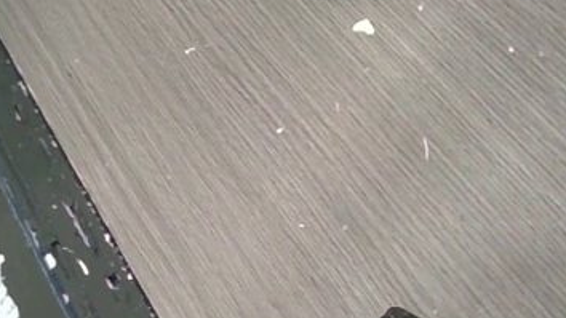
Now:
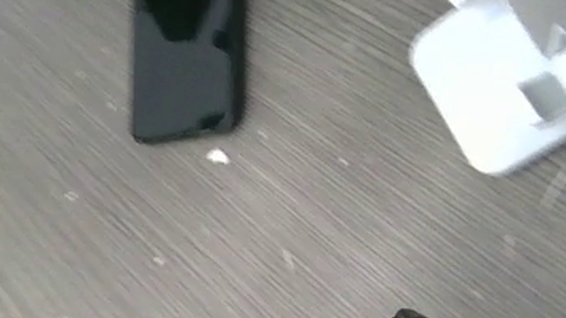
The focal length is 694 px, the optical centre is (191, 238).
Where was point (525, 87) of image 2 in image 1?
moved
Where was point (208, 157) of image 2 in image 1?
[352, 26]
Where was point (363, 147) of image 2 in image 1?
[539, 36]
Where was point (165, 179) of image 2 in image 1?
[299, 45]
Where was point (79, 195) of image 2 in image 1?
[198, 51]
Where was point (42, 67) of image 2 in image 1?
out of view
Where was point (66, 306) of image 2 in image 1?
[169, 164]
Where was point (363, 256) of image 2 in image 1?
[514, 155]
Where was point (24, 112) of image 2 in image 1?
out of view
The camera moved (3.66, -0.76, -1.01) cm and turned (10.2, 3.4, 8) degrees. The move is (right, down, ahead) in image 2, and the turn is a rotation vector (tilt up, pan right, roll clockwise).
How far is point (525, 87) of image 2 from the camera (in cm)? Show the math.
In image 1: it moved, so can't triangulate
Depth ≈ 22.2 cm
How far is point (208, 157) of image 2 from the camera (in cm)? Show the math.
In image 1: (352, 26)
Lens distortion: small
With the camera's turn undone = (352, 26) rotated by (-10.2, -3.4, -8) degrees = (283, 140)
Shift in x = 283 - 208 = 75 px
Pixels from centre = 283 - 191 = 92 px
Depth = (focal length * move right - pixels from centre * move ahead) / shift = (694 * 3.66 - 92 * (-1.01)) / 75 = (2540.04 - (-92.92)) / 75 = 2632.96 / 75 = 35.1 cm
